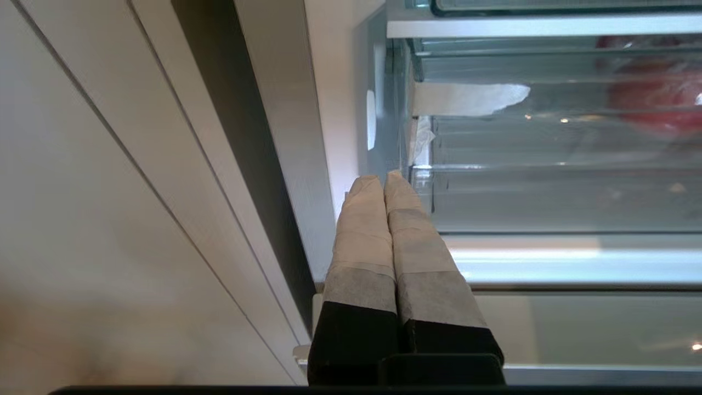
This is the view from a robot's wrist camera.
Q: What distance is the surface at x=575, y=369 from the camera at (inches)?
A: 10.7in
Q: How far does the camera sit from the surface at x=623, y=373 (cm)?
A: 27.0cm
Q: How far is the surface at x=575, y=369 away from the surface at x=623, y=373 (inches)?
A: 1.5in
